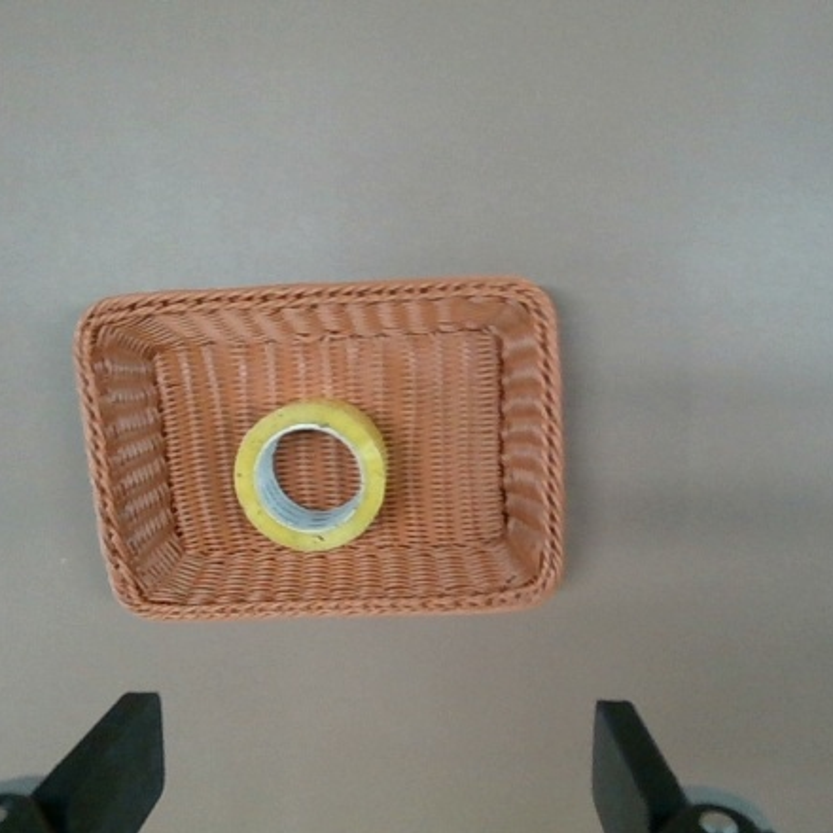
<question>Along the approach axis only, how far from the fingertips to the tape near <300, 529>?
(A) 5.0 centimetres
(B) 39.0 centimetres
(C) 19.7 centimetres
(D) 9.9 centimetres</question>
<answer>B</answer>
<question>Sideways adjustment for the brown basket near <447, 360>?
(A) right 2.6 centimetres
(B) left 2.6 centimetres</question>
<answer>A</answer>
<question>The tape near <300, 529>: left or right of the hand?
(A) left
(B) right</question>
<answer>A</answer>
<question>The brown basket near <447, 360> — how far ahead of the fingertips along the approach axis?
(A) 42.2 centimetres
(B) 71.0 centimetres</question>
<answer>A</answer>
